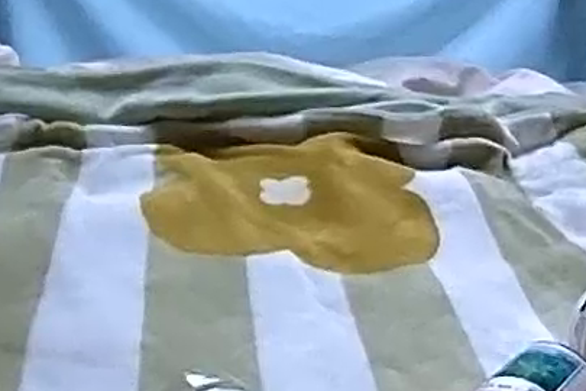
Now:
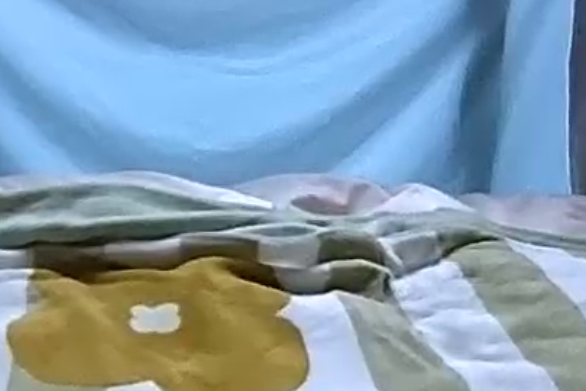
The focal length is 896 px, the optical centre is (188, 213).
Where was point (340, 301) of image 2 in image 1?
[463, 177]
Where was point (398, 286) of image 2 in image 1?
[516, 164]
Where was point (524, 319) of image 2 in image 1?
out of view
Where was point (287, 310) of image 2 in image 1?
[413, 184]
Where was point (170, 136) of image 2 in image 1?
[275, 21]
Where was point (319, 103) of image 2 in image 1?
out of view
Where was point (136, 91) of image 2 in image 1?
out of view
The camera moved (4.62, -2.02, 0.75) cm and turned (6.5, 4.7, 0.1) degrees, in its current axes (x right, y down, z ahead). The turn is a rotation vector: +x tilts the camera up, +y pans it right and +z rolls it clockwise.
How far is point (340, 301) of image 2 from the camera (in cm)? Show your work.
Same point in image 1: (463, 177)
Lens distortion: too large to triangulate
Depth ≈ 75.3 cm
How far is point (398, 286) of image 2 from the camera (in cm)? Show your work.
Same point in image 1: (516, 164)
Lens distortion: too large to triangulate
Depth ≈ 81.8 cm
